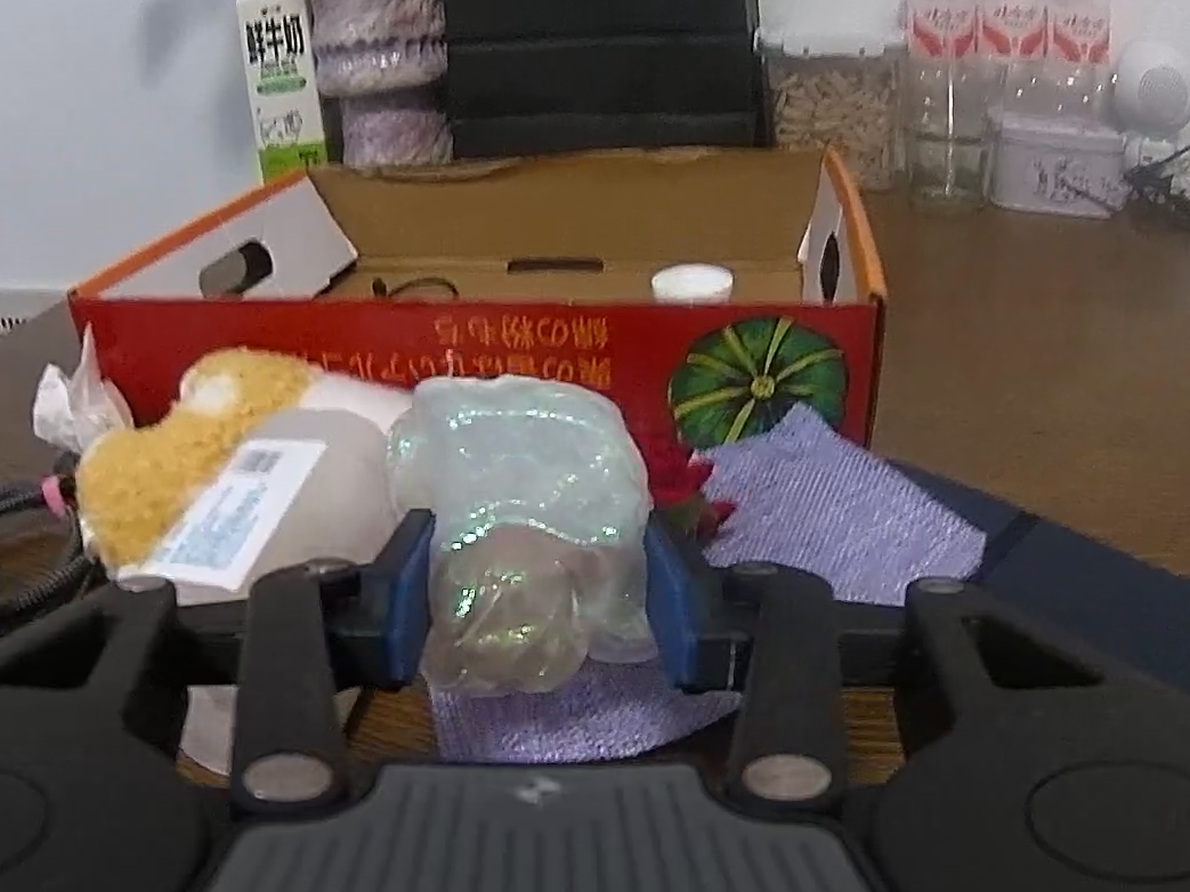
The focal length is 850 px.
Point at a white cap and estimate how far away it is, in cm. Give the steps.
Location: (676, 274)
Edges: (652, 283), (733, 283)
Size in pixels = 733 - 652 = 81 px
Real size ~ 4.1 cm
Distance from the camera = focal length * real size / size in pixels = 850 * 4.1 / 81 = 43.0 cm
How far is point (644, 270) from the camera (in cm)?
49.5
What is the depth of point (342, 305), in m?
0.29
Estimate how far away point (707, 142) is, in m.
0.64
